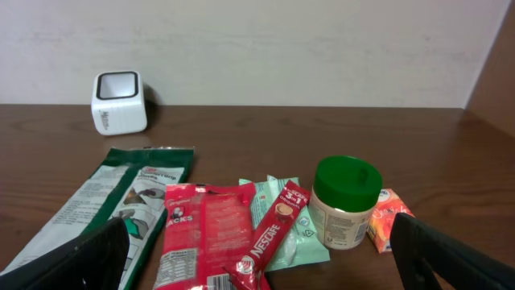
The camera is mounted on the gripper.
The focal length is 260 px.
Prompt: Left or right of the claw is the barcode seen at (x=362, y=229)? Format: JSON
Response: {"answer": "right"}

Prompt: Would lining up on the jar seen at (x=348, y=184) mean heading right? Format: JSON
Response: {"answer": true}

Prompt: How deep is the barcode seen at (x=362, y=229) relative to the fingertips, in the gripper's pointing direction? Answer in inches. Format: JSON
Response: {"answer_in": 5.4}

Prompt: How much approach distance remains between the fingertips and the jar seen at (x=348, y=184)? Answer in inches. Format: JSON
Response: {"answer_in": 5.5}

